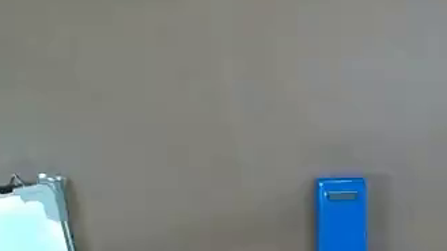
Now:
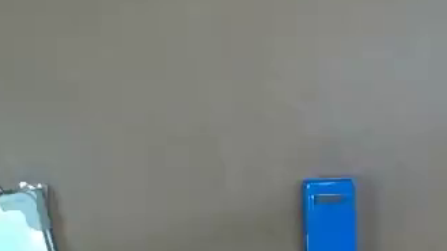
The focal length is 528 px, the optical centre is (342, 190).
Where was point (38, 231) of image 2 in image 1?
[57, 223]
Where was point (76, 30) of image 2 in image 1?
[99, 29]
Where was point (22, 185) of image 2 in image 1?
[41, 176]
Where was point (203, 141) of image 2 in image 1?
[219, 139]
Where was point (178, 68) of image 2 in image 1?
[197, 67]
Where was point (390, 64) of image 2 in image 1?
[403, 67]
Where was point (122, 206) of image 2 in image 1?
[139, 201]
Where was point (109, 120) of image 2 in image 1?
[128, 116]
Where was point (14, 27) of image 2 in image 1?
[38, 25]
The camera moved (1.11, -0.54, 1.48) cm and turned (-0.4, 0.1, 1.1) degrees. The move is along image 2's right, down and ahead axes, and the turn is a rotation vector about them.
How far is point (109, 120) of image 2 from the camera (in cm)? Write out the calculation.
Match in image 1: (128, 116)
Lens distortion: small
With the camera's turn undone = (128, 116) rotated by (0.4, -0.1, -1.1) degrees = (125, 116)
Shift in x = 125 − 109 = 16 px
Pixels from centre = 125 − 342 = -217 px
Depth = (focal length × move right − pixels from centre × move ahead) ÷ shift = (528 × 1.11 − (-217) × 1.48) ÷ 16 = (586.08 − (-321.16)) ÷ 16 = 907.24 ÷ 16 = 56.7 cm
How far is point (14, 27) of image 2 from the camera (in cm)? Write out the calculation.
Match in image 1: (38, 25)
Lens distortion: too large to triangulate
Estimated depth ≈ 55.8 cm
